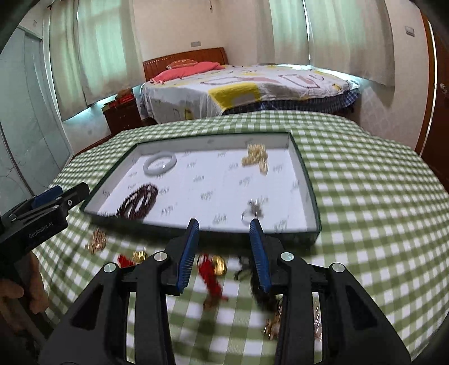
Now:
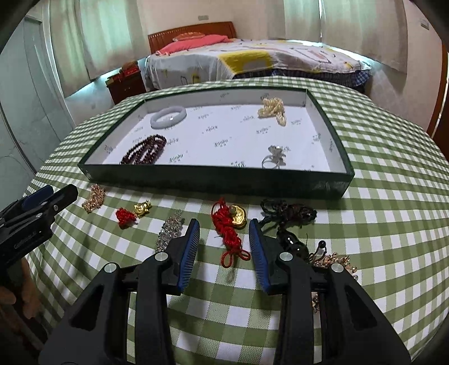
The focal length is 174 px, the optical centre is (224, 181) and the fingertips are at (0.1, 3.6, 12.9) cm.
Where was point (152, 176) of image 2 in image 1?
[147, 227]
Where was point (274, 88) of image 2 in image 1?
[257, 134]
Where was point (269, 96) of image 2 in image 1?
[253, 141]
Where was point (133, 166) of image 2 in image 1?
[130, 221]
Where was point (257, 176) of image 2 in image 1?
[236, 231]
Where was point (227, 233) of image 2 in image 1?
[209, 281]
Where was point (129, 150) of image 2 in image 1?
[125, 199]
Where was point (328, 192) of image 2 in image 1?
[298, 243]
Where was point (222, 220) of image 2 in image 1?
[206, 270]
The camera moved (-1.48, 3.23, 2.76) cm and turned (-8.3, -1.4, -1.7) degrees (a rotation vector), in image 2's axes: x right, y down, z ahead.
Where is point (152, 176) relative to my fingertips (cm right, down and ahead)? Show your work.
Same point in image 1: (147, 227)
Lens distortion: too large to triangulate
Depth ≈ 16.5 cm
Right of the camera ≈ -7.3 cm
Down from the camera ≈ -0.4 cm
From the fingertips = (right, down, depth) - fingertips = (-7.3, -0.4, 16.5) - (0.1, 3.6, 12.9) = (-7.4, -4.0, 3.6) cm
Between the fingers? no
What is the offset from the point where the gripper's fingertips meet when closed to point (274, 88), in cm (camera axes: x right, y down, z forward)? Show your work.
Same point in image 1: (257, 134)
Lens distortion: too large to triangulate
Depth ≈ 26.5 cm
Right of the camera ≈ 8.8 cm
Down from the camera ≈ -16.2 cm
From the fingertips = (right, down, depth) - fingertips = (8.8, -16.2, 26.5) - (0.1, 3.6, 12.9) = (8.7, -19.8, 13.6) cm
Between the fingers? no
